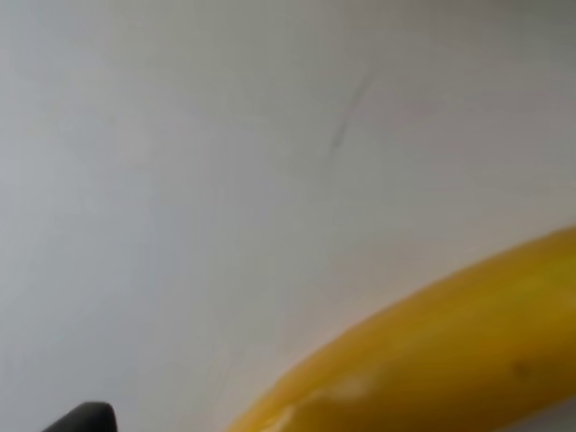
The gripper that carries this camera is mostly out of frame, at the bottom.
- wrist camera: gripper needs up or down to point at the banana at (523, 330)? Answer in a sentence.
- From the wrist cam's viewpoint, getting the tool on the banana means going up.
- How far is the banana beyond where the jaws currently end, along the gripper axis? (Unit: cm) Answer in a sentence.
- Along where the gripper points, the separation between its tips and the banana is 1.4 cm.
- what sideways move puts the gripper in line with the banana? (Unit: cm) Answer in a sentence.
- The horizontal offset in the image from the tool tip to the banana is 3.1 cm to the right.
